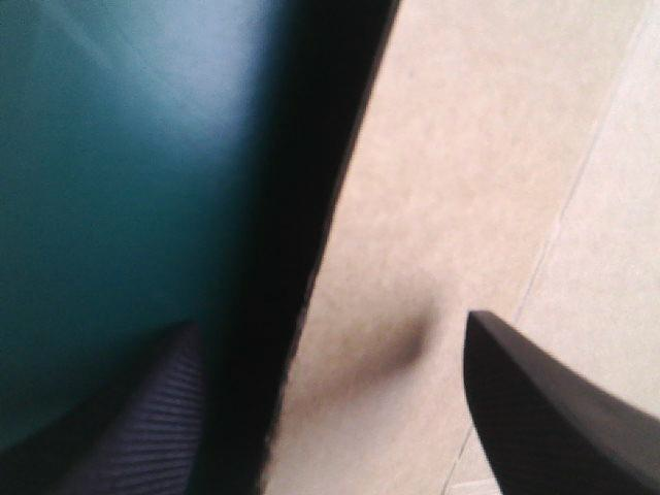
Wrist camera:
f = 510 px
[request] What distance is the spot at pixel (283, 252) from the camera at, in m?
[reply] around 0.115 meters
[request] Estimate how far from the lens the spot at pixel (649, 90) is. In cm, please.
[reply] around 14.4 centimeters
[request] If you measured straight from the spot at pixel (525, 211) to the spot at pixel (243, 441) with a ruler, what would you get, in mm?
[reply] around 95 millimeters
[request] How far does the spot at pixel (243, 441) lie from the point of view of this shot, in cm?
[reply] around 13.2 centimeters
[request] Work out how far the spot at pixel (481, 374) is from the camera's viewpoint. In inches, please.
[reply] around 4.2 inches
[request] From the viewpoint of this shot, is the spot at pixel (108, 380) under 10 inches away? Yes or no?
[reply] yes
